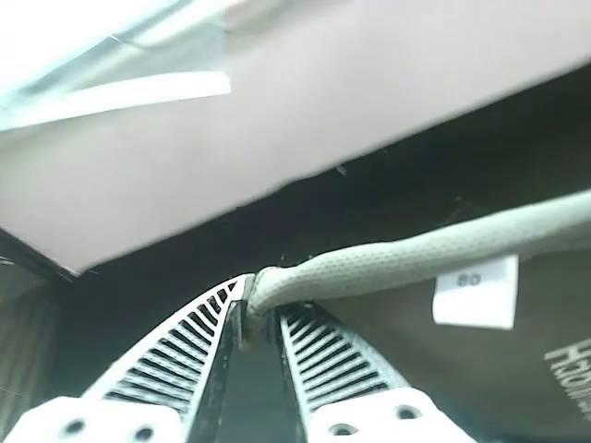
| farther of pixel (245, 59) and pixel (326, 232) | Pixel (326, 232) |
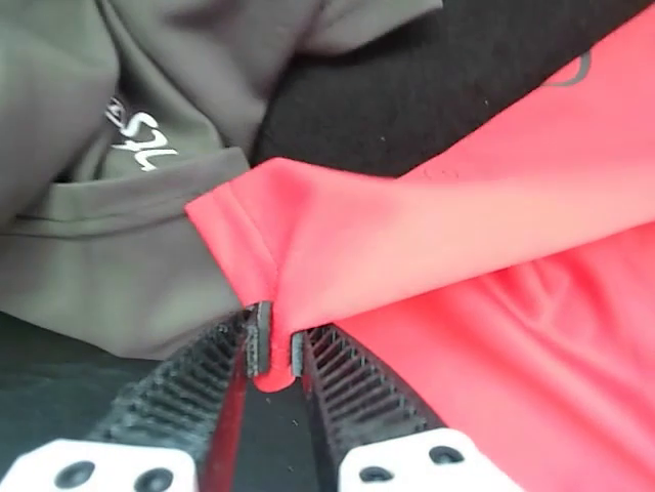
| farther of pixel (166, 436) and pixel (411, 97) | Pixel (411, 97) |
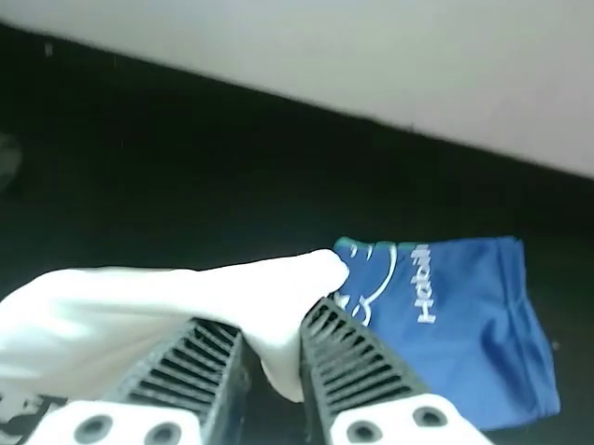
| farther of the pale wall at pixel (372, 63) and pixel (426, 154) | Pixel (426, 154) |
